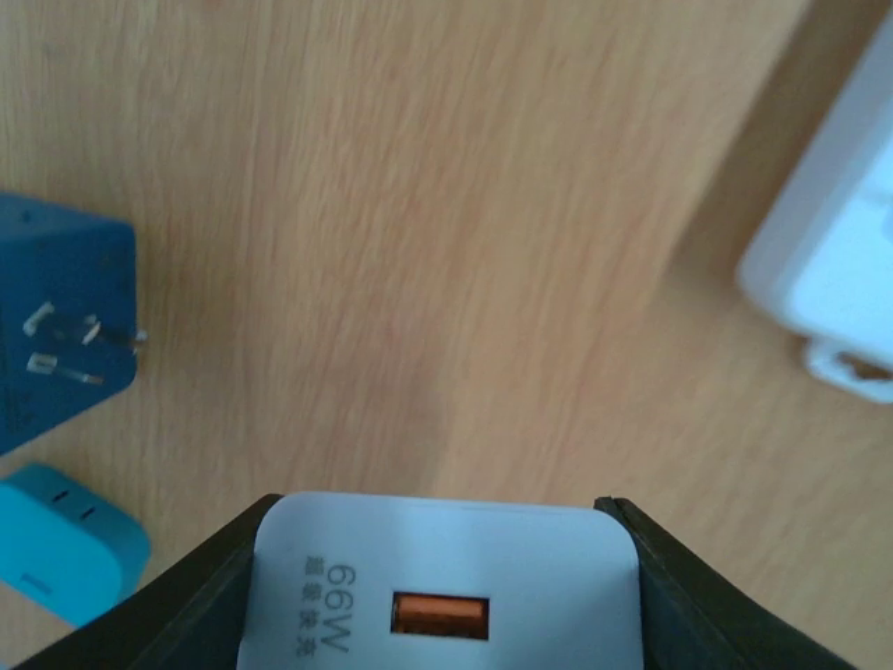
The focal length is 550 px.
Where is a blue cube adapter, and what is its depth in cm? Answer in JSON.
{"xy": [70, 335], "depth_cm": 15.8}
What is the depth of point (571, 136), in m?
0.140
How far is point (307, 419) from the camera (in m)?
0.184
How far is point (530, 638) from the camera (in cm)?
7.0
